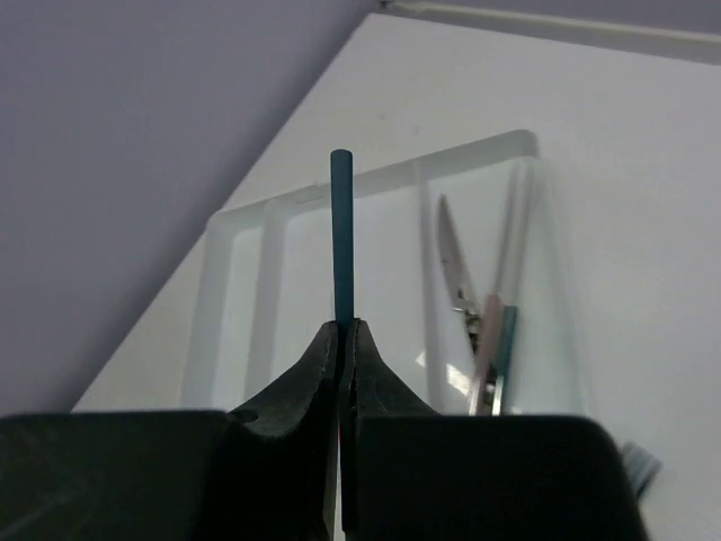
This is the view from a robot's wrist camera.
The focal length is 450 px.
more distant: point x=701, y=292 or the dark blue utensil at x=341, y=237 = point x=701, y=292
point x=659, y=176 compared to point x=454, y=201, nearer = point x=659, y=176
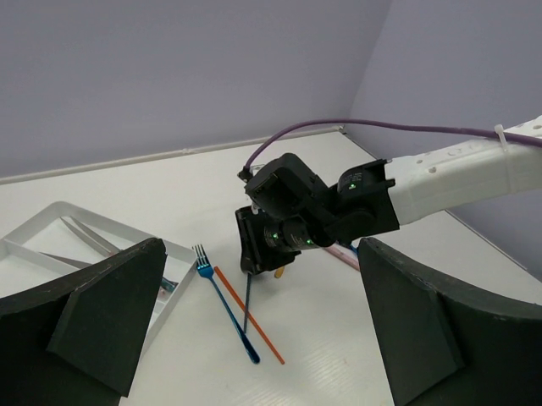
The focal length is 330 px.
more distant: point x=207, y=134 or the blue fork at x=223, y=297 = point x=207, y=134
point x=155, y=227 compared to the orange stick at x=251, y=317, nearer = orange stick at x=251, y=317
